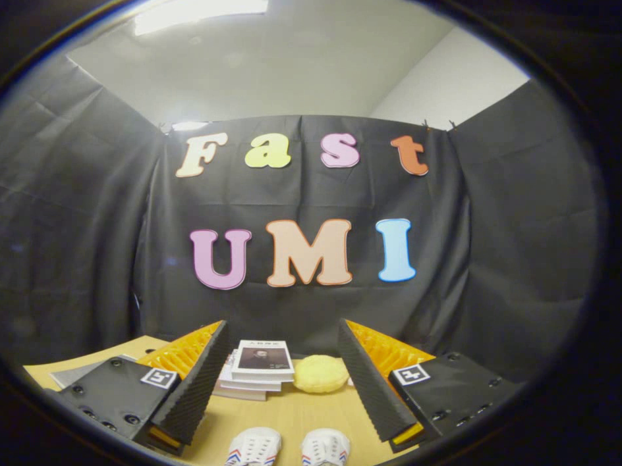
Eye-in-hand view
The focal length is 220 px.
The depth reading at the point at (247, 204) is 1.055 m.
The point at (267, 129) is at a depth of 1.202 m.
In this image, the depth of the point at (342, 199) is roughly 1.051 m.
